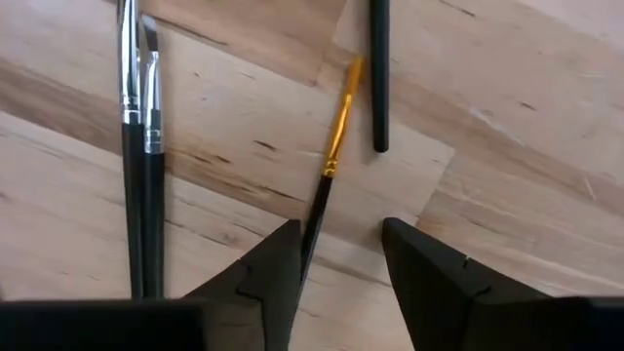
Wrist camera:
Pointing the fingers straight at the gold ferrule located at 340,127 calls for a shift of 4 millimetres left and 36 millimetres up.
From where the picture was taken, the gold ferrule located at 340,127 is about 93 millimetres away.
